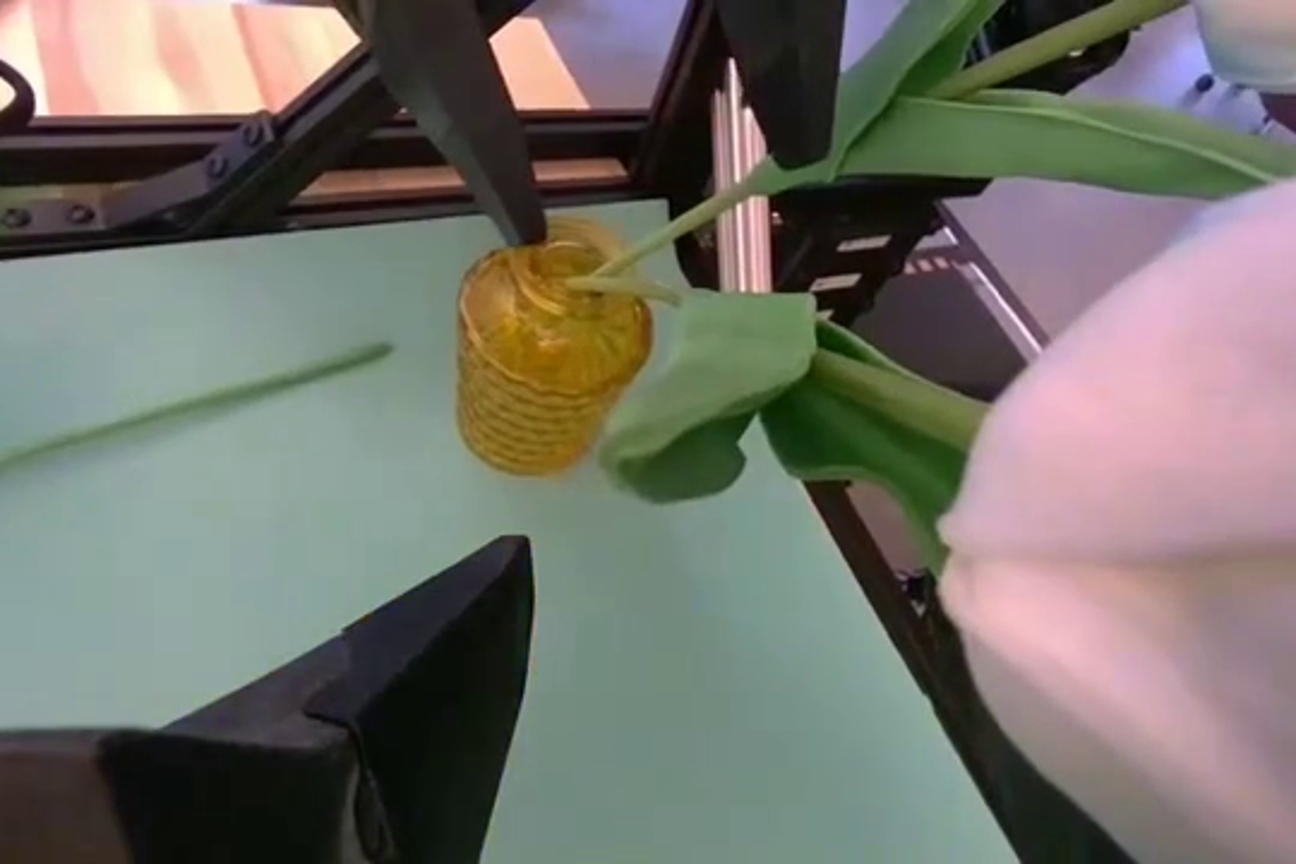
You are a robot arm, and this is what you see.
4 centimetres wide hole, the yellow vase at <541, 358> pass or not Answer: nope
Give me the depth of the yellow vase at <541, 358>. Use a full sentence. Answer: In this image, the depth of the yellow vase at <541, 358> is roughly 27.2 centimetres.
